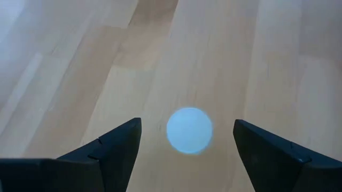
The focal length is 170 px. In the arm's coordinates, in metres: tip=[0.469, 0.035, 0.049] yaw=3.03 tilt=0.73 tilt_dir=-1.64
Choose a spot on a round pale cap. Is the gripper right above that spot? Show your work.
Round pale cap: at (189, 130)
Going straight down, the gripper lands at: (188, 127)
Error right in the picture ~ 0.000 m
Error up in the picture ~ -0.005 m
Picture right, in the arm's axes = (cos(yaw), sin(yaw)) = (cos(3.03), sin(3.03)) = (-0.994, 0.111)
Picture up, in the arm's axes = (-sin(yaw), cos(yaw)) = (-0.111, -0.994)
Move = error right * picture right + error up * picture up = 0.000 * (-0.994, 0.111) + (-0.005) * (-0.111, -0.994) = (0.001, 0.005) m
Goal = tip + move = (0.469, 0.035) + (0.001, 0.005) = (0.470, 0.040) m
Distance to move = sqrt(0.001**2 + 0.005**2) = 0.005 m
Lined up (within 0.02 m)? 0.005 < 0.02, so yes
